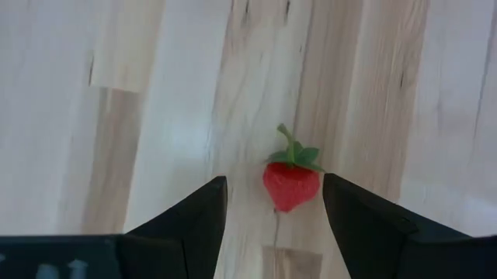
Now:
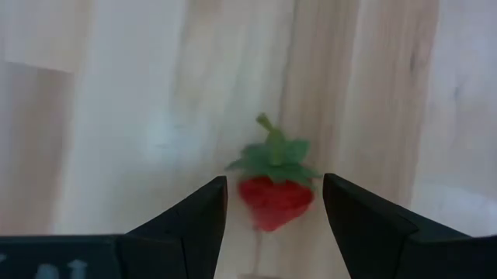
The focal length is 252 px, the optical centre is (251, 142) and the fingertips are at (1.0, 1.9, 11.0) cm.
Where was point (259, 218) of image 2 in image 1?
[278, 201]
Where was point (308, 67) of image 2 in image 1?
[317, 87]
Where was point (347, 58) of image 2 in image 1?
[348, 80]
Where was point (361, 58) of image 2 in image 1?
[359, 79]
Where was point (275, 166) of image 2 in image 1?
[291, 162]
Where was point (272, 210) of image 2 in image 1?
[288, 194]
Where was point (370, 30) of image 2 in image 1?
[366, 57]
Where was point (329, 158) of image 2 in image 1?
[333, 158]
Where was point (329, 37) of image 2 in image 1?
[334, 64]
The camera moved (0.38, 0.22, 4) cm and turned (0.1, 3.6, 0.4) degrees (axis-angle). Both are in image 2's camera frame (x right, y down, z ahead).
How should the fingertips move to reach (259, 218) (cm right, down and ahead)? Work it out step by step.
Same point in image 1: (278, 201)
Lens distortion: small
Without the rotation = (278, 201) rotated by (-0.1, -3.6, -0.4) degrees = (262, 201)
Parallax in y = 201 - 218 = -17 px
Pixels from centre = 201 - 142 = 59 px
Depth = (focal length * move down - pixels from centre * move ahead) / parallax = (252 * 0.22 - 59 * 4) / (-17) = (55.44 - 236) / (-17) = -180.56 / (-17) = 10.6 cm
Right of the camera = (x - centre x) * depth / focal length = (259 - 251) * 10.6 / 252 = 0.3 cm
Down from the camera = (y - centre y) * depth / focal length = (218 - 142) * 10.6 / 252 = 3.2 cm
From the fingertips = (right, down, depth) - fingertips = (0.3, 3.2, 10.6) - (1.0, 1.9, 11.0) = (-0.7, 1.3, -0.4) cm
Is that point where the fingertips would close? maybe
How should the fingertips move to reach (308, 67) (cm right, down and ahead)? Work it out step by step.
Same point in image 1: (317, 87)
Lens distortion: small
Without the rotation = (317, 87) rotated by (-0.1, -3.6, -0.4) degrees = (300, 88)
Parallax in y = 88 - 67 = 21 px
Pixels from centre = 88 - 142 = -54 px
Depth = (focal length * move down - pixels from centre * move ahead) / parallax = (252 * 0.22 - (-54) * 4) / 21 = (55.44 - (-216)) / 21 = 271.44 / 21 = 12.9 cm
Right of the camera = (x - centre x) * depth / focal length = (308 - 251) * 12.9 / 252 = 2.9 cm
Down from the camera = (y - centre y) * depth / focal length = (67 - 142) * 12.9 / 252 = -3.8 cm
From the fingertips = (right, down, depth) - fingertips = (2.9, -3.8, 12.9) - (1.0, 1.9, 11.0) = (1.9, -5.7, 1.9) cm
Is that point where the fingertips would close? no
